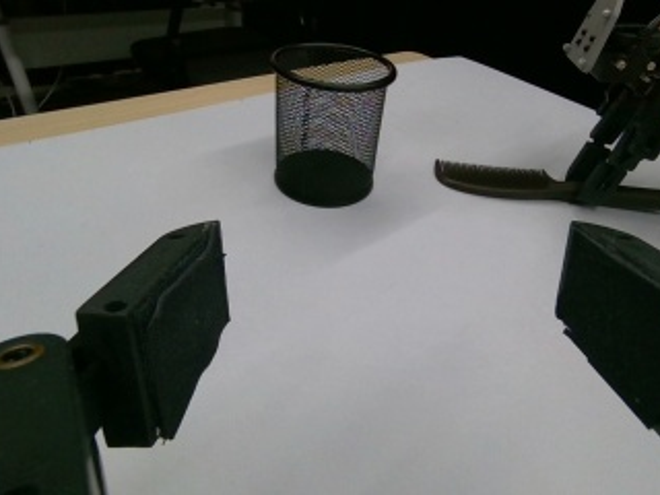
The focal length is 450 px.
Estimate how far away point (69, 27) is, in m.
1.360
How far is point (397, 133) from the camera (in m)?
0.471
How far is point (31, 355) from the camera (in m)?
0.063
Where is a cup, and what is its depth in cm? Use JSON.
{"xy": [324, 145], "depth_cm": 31.9}
